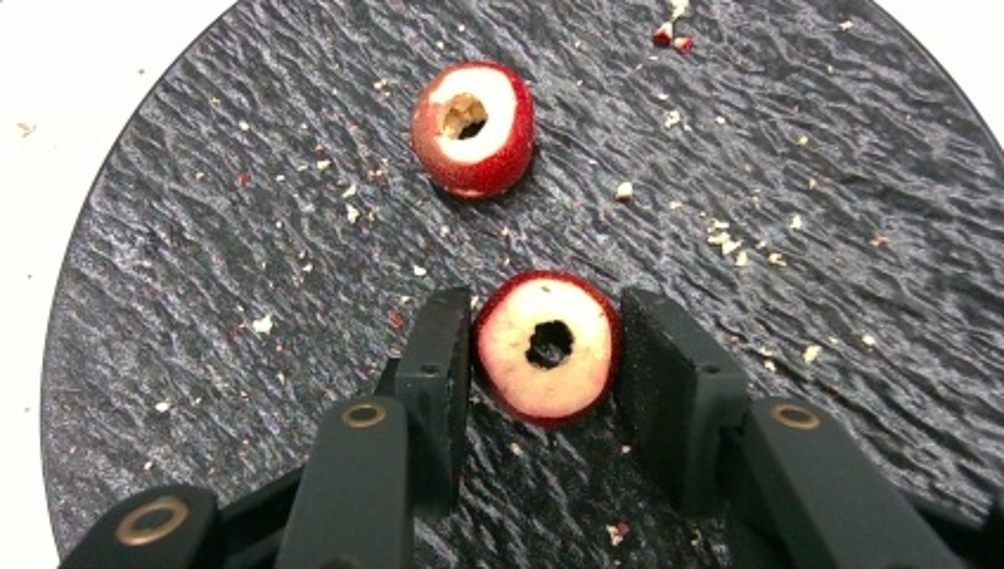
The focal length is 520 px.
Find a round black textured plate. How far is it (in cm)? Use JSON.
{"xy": [832, 136], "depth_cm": 10.8}
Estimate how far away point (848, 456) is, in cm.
5.7
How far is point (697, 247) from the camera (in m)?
0.114
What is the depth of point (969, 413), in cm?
9.3
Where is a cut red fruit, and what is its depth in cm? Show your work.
Pixel: (472, 117)
Edge pixels: (473, 62), (473, 197)
Size in pixels = 197 − 62 = 135 px
Actual size ≈ 2.9 cm
Depth = focal length × actual size ÷ size in pixels = 520 × 2.9 ÷ 135 = 11.2 cm
